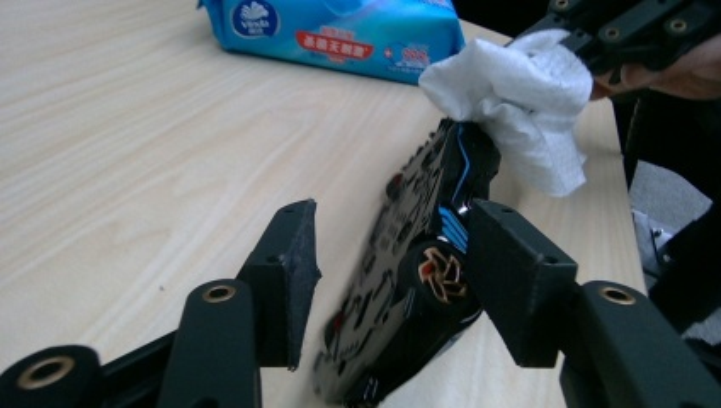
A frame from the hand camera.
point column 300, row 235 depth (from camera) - 86 mm.
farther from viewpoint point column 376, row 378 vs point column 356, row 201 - Point column 356, row 201.
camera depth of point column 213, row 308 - 63 mm.
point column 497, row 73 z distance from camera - 135 mm.
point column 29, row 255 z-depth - 152 mm.
